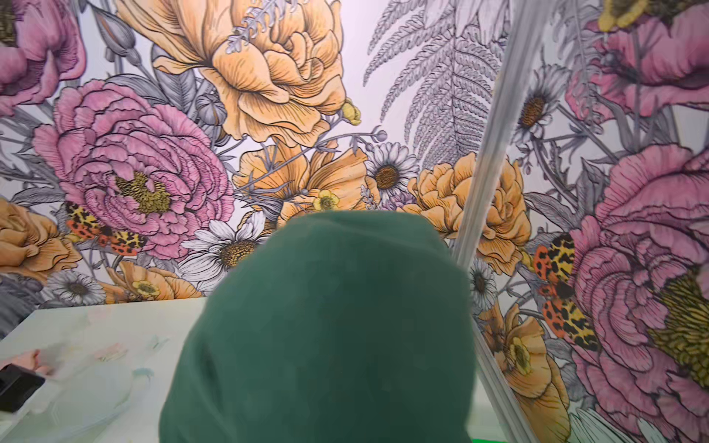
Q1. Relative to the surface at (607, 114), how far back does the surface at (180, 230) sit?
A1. Approx. 27.9 cm

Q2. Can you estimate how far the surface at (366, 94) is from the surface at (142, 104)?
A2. Approx. 40.7 cm

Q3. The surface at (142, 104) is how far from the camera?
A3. Approx. 44.8 cm

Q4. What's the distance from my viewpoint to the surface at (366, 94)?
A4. Approx. 46.1 cm

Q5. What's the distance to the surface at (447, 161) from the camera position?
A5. Approx. 53.9 cm

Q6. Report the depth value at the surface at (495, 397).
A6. Approx. 47.9 cm

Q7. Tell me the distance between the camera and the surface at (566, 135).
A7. Approx. 36.4 cm

